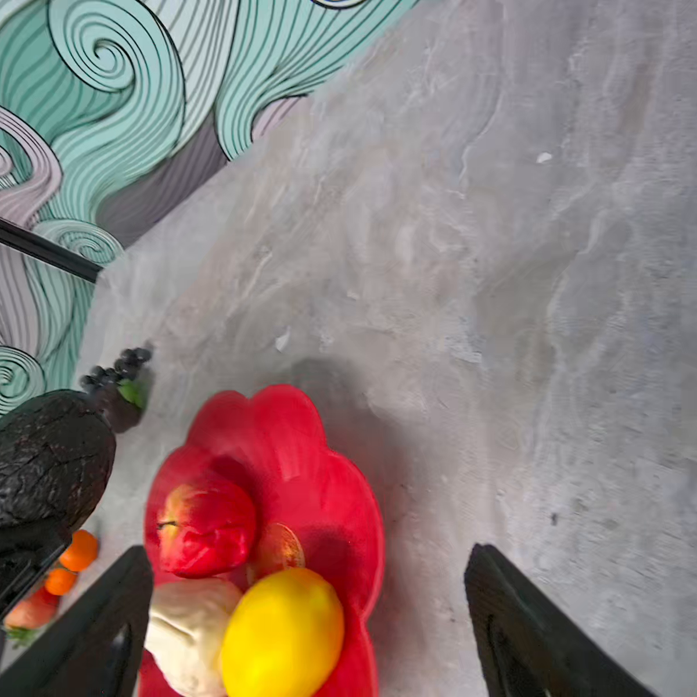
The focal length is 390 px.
Measured from the fingertips, the small brownish fruit @ (x=277, y=549) is 23.4 cm away.
Measured from the camera, the dark avocado @ (x=39, y=462) is 16.1 cm away.
The lateral offset of the dark avocado @ (x=39, y=462) from the gripper fingertips is 10.8 cm left.
